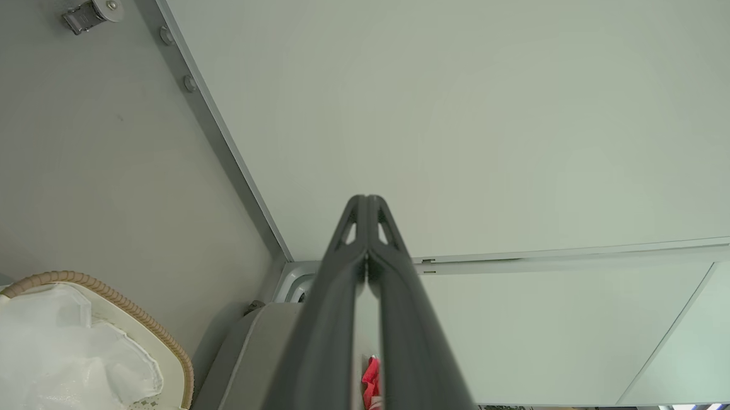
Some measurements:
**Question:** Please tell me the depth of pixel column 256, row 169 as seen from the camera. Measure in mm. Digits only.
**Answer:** 771

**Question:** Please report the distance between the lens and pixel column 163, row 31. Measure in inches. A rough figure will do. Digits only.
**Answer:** 23

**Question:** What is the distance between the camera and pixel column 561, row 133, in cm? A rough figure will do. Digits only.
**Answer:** 60

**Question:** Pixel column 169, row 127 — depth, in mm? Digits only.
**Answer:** 578

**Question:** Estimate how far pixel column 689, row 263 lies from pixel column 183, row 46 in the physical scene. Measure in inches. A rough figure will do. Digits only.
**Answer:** 50

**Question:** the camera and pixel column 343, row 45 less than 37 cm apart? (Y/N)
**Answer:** N

